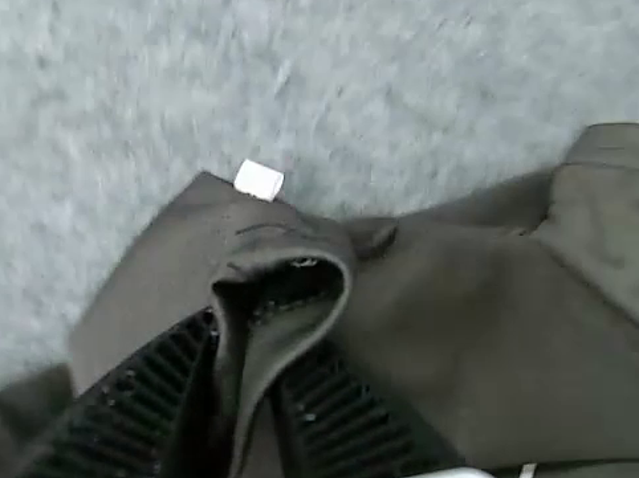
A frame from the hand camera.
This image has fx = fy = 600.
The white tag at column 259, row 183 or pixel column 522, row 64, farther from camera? pixel column 522, row 64
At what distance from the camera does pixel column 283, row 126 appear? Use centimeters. about 21 cm
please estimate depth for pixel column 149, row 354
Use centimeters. about 11 cm
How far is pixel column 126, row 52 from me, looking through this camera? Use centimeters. about 20 cm
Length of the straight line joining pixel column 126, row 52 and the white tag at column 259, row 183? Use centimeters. about 7 cm
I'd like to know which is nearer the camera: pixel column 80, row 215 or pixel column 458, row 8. pixel column 80, row 215
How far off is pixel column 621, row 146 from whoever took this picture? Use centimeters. about 20 cm
